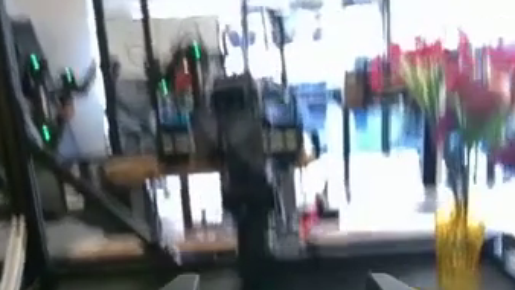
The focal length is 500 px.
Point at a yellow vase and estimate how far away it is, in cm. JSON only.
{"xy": [457, 226], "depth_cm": 73.4}
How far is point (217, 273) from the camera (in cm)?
79.5
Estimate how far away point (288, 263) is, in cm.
80.1
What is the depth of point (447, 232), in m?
0.747
